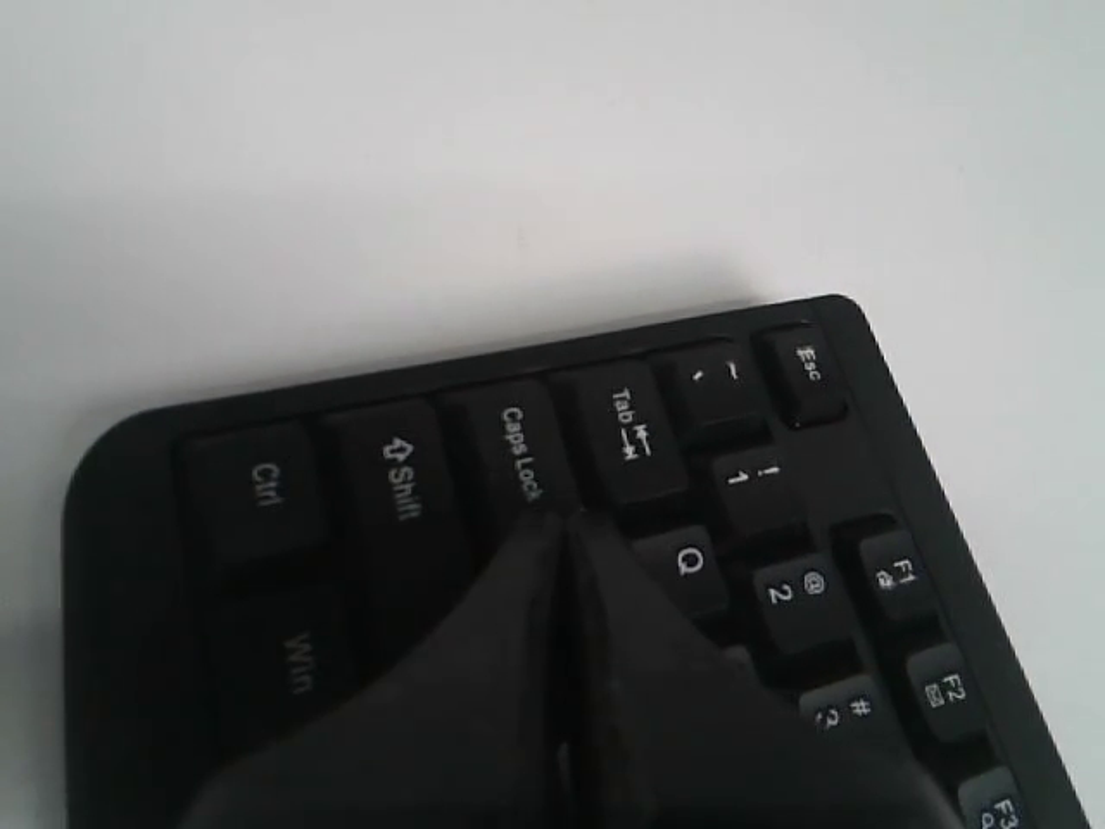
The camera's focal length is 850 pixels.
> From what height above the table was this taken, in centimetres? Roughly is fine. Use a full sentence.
The camera is 14 cm above the table.
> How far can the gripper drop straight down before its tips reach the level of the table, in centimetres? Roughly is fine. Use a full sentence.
To bring its tips level with the table, the hand must descend 3 cm.
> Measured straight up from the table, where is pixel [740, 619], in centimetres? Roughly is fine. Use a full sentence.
Measured up from the table, pixel [740, 619] is at 2 cm.
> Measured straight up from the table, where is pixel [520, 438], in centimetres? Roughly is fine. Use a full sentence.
Pixel [520, 438] is 2 cm above the table.
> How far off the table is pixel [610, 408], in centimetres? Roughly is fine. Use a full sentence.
Pixel [610, 408] is 2 cm above the table.
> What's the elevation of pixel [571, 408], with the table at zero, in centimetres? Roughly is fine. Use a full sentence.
Pixel [571, 408] is 2 cm above the table.
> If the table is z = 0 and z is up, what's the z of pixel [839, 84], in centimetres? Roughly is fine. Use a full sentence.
Measured up from the table, pixel [839, 84] is at 0 cm.
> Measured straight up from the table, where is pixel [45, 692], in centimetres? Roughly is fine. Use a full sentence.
Relative to the table, the height of pixel [45, 692] is 0 cm.
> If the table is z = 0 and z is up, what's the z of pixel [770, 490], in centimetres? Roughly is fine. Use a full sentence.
Pixel [770, 490] is 2 cm above the table.
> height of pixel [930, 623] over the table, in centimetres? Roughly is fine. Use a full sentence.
Relative to the table, the height of pixel [930, 623] is 2 cm.
